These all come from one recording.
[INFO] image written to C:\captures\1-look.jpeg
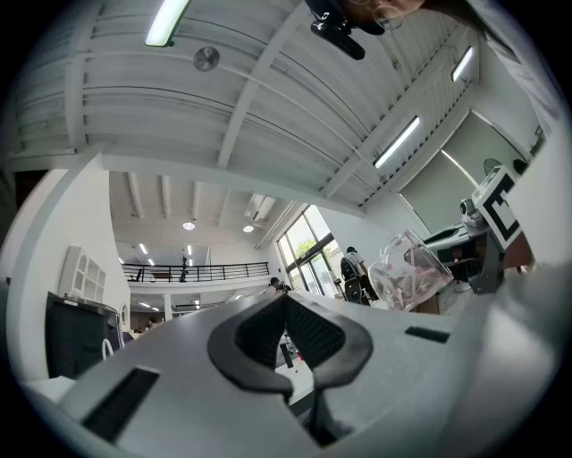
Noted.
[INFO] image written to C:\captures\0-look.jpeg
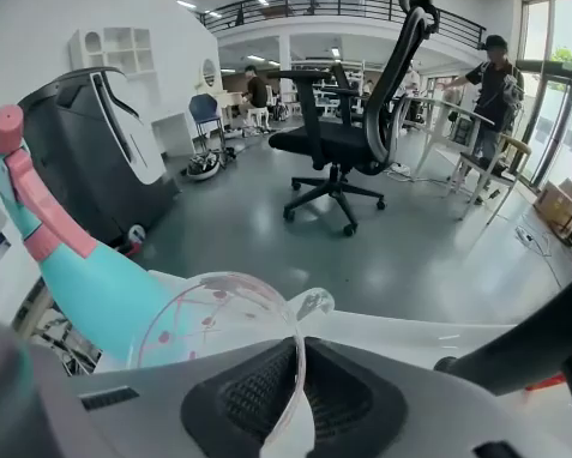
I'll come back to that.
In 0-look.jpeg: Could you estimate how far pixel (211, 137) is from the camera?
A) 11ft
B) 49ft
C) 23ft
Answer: A
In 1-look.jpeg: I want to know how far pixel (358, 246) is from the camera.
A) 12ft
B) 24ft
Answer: A
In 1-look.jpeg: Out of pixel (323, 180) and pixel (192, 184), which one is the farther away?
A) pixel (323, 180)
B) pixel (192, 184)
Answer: B
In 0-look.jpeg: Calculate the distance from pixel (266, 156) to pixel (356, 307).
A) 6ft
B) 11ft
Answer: A
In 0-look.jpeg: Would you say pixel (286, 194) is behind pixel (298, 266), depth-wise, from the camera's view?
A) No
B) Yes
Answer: B
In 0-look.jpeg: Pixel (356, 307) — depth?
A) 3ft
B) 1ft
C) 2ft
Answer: C
